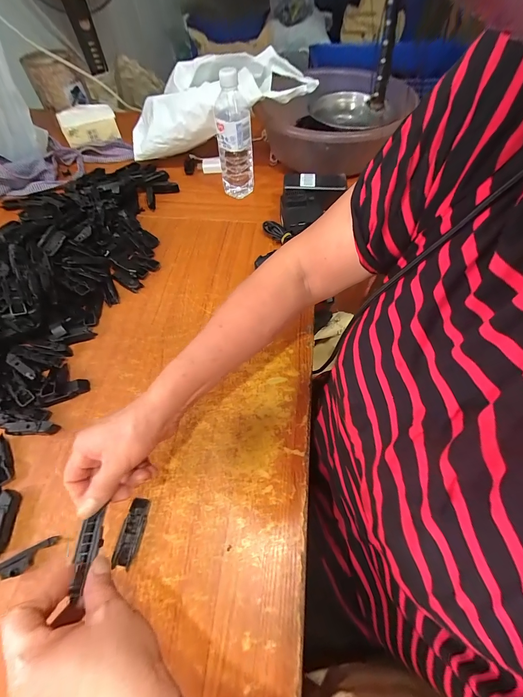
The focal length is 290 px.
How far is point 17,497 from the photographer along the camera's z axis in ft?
1.143

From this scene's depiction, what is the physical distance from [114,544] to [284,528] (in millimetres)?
192

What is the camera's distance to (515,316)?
16.2 cm

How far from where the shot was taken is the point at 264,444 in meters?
0.385

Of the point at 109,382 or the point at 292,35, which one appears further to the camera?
the point at 292,35

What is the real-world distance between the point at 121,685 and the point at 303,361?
0.358 metres

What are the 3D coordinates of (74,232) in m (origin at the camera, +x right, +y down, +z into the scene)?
(-0.343, -0.213, 0.539)

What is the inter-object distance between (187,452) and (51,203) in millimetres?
609

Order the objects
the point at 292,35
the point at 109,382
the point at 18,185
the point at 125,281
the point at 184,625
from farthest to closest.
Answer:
the point at 292,35 → the point at 18,185 → the point at 125,281 → the point at 109,382 → the point at 184,625

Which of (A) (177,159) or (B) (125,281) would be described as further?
(A) (177,159)

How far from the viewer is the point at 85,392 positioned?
42.4 centimetres

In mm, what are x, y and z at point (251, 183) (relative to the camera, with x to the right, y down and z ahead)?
(-21, -368, 653)

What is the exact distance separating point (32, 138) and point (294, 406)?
0.851 metres

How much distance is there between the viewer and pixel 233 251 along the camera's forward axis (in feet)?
1.865

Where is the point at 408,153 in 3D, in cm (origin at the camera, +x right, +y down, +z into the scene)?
(10.4, -13.8, 20.7)

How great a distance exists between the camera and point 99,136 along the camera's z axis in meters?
0.754

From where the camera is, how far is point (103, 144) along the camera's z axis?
2.509 feet

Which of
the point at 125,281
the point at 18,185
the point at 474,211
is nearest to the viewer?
the point at 474,211

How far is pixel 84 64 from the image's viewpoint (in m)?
1.255

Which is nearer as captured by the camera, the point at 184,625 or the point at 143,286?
the point at 184,625

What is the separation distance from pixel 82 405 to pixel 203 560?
0.856 ft

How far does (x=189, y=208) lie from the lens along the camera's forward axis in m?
0.636

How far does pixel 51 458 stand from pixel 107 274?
294mm
